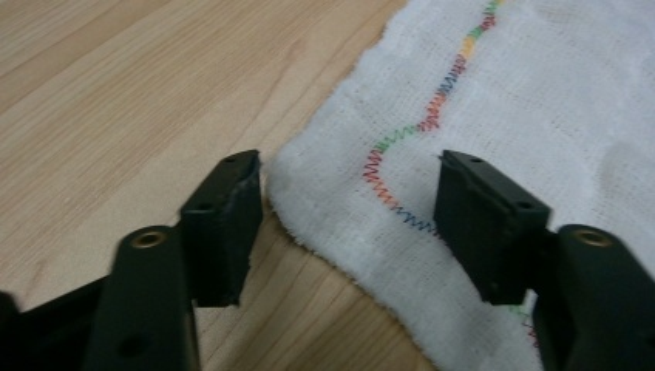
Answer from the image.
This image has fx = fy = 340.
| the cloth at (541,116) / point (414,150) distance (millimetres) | 51 |
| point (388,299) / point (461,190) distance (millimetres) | 39 |
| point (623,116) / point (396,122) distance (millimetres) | 86 |
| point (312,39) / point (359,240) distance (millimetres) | 83 |
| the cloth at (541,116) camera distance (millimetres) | 123 |
